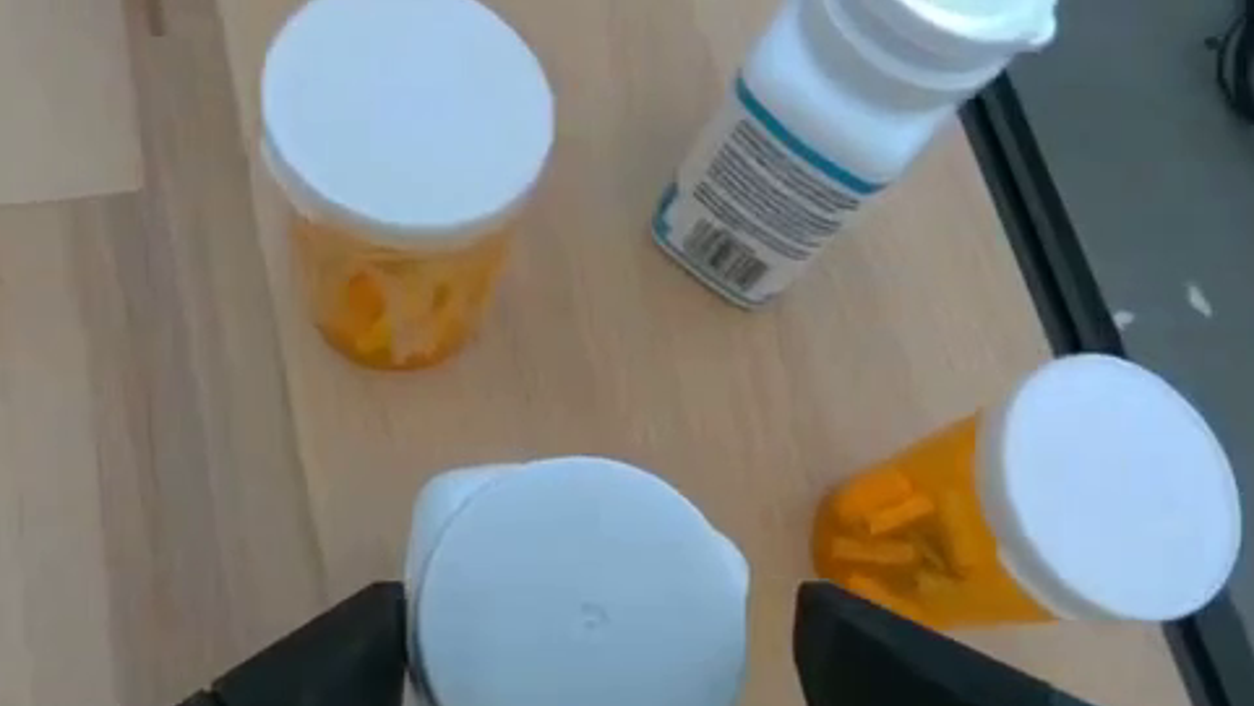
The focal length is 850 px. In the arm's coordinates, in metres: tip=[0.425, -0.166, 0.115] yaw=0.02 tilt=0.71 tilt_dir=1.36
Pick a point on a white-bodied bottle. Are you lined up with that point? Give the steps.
White-bodied bottle: at (577, 629)
Spot straight below the gripper: (613, 608)
Gap right in the image ≈ -0.008 m
Gap up in the image ≈ -0.005 m
Image right, in the arm's axes = (cos(yaw), sin(yaw)) = (cos(0.02), sin(0.02)) = (1.000, 0.020)
Image up, in the arm's axes = (-sin(yaw), cos(yaw)) = (-0.020, 1.000)
Move = gap right × image right + gap up × image up = -0.008 × (1.000, 0.020) + (-0.005) × (-0.020, 1.000) = (-0.008, -0.005) m
Goal = tip + move = (0.425, -0.166) + (-0.008, -0.005) = (0.417, -0.171) m
Distance to move = √((-0.008)² + (-0.005)²) = 0.009 m
Lined up (within 0.02 m)? 0.009 < 0.02, so yes
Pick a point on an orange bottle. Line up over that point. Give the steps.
Orange bottle: at (402, 173)
Spot straight below the gripper: (613, 608)
Gap right in the image ≈ -0.031 m
Gap up in the image ≈ 0.065 m
Image right, in the arm's axes = (cos(yaw), sin(yaw)) = (cos(0.02), sin(0.02)) = (1.000, 0.020)
Image up, in the arm's axes = (-sin(yaw), cos(yaw)) = (-0.020, 1.000)
Move = gap right × image right + gap up × image up = -0.031 × (1.000, 0.020) + 0.065 × (-0.020, 1.000) = (-0.032, 0.064) m
Goal = tip + move = (0.425, -0.166) + (-0.032, 0.064) = (0.393, -0.102) m
Distance to move = √((-0.032)² + 0.064²) = 0.072 m
Lined up to begin with (within 0.02 m)? 0.072 ≥ 0.02, so no
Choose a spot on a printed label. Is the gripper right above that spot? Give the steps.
Printed label: at (770, 196)
Spot straight below the gripper: (613, 608)
Gap right in the image ≈ 0.044 m
Gap up in the image ≈ 0.089 m
Image right, in the arm's axes = (cos(yaw), sin(yaw)) = (cos(0.02), sin(0.02)) = (1.000, 0.020)
Image up, in the arm's axes = (-sin(yaw), cos(yaw)) = (-0.020, 1.000)
Move = gap right × image right + gap up × image up = 0.044 × (1.000, 0.020) + 0.089 × (-0.020, 1.000) = (0.042, 0.090) m
Goal = tip + move = (0.425, -0.166) + (0.042, 0.090) = (0.467, -0.076) m
Distance to move = √(0.042² + 0.090²) = 0.099 m
Lined up (within 0.02 m)? 0.099 ≥ 0.02, so no
